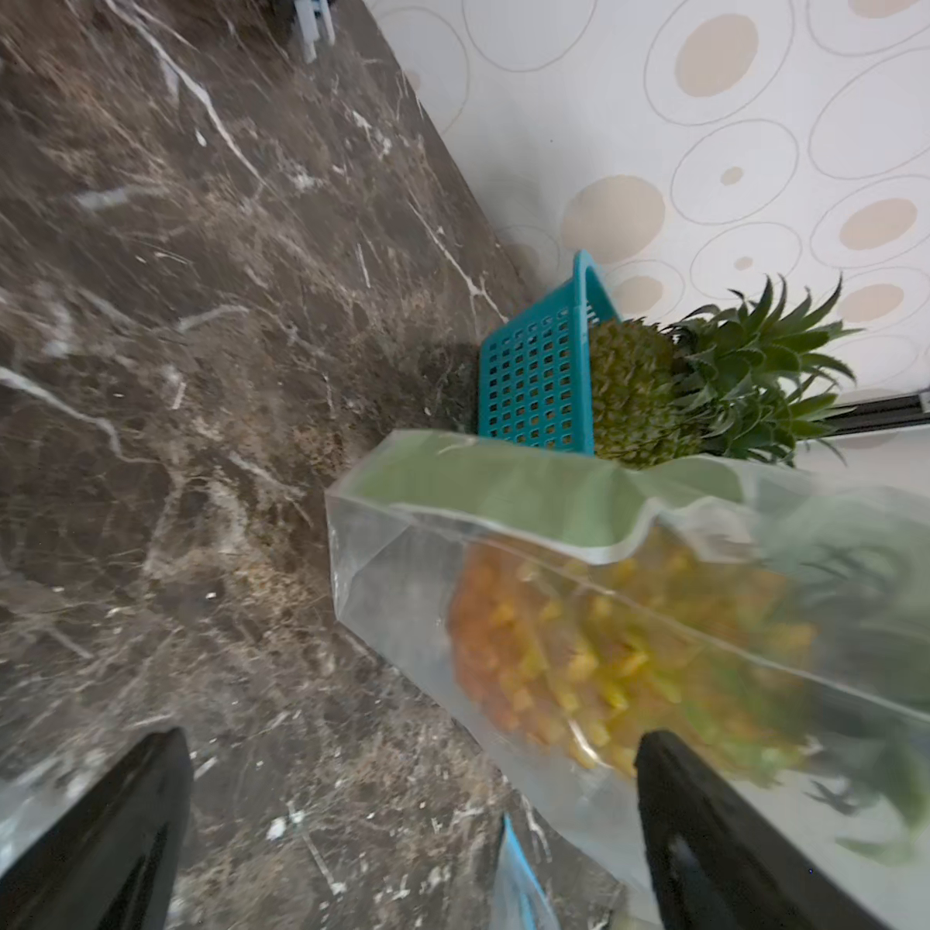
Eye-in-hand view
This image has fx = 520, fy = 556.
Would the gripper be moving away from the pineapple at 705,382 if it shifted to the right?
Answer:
No
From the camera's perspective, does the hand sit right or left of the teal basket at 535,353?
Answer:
Left
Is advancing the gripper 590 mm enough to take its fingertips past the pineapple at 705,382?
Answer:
Yes
